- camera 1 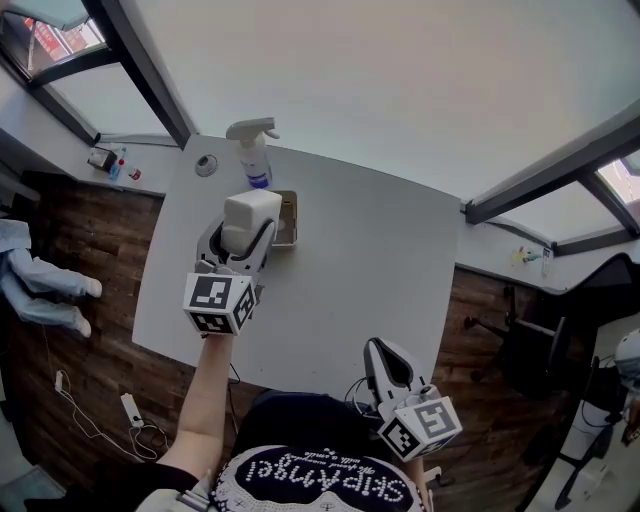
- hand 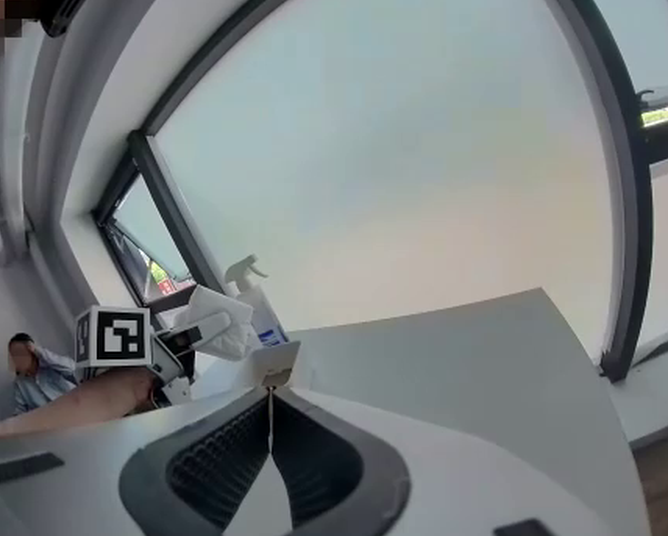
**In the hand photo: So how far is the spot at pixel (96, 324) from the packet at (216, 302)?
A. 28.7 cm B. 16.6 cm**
B

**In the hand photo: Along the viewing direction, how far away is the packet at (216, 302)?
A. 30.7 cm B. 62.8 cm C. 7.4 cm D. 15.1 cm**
A

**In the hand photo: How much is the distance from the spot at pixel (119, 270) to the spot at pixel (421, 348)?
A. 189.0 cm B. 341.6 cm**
A

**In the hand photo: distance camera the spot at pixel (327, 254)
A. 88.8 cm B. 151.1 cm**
A

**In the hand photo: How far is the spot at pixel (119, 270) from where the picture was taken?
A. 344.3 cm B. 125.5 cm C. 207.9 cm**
B

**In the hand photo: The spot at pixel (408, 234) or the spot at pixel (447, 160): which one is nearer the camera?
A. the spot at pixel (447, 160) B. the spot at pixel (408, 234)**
A

